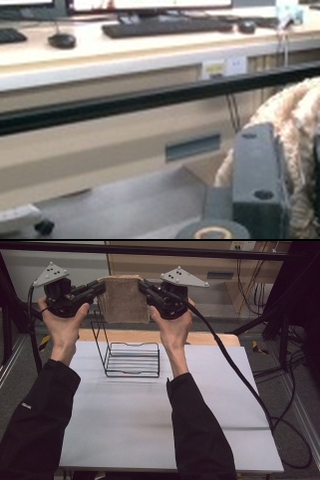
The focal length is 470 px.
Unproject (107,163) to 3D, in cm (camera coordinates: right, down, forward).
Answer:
(-15.2, 13.9, 150.2)

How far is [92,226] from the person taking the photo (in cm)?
184.8

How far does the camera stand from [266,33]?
1.58m

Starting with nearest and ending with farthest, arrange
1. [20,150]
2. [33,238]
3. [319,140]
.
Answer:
[319,140]
[20,150]
[33,238]

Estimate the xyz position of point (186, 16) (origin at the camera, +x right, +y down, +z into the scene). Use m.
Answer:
(0.104, -0.382, 1.781)

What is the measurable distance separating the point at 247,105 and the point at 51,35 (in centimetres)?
67.1

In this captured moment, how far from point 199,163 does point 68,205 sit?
57.4 centimetres

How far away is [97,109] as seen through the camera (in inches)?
41.11

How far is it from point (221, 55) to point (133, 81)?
0.29m

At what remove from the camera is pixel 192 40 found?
1510 mm

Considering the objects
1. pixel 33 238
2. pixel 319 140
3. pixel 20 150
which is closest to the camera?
pixel 319 140

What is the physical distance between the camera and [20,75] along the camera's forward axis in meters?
1.25

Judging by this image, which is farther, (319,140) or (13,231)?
(13,231)

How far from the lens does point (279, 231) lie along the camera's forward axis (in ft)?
0.25

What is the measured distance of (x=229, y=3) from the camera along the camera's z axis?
6.017 feet

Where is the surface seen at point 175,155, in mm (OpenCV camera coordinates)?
(57, 121, 1595)

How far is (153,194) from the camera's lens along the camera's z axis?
204.8cm

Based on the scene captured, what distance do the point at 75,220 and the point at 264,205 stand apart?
1892 millimetres

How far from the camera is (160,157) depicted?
1.57 m

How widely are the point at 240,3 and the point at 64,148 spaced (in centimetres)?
146.1

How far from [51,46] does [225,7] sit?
2.390 ft

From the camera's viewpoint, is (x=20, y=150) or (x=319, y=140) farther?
(x=20, y=150)
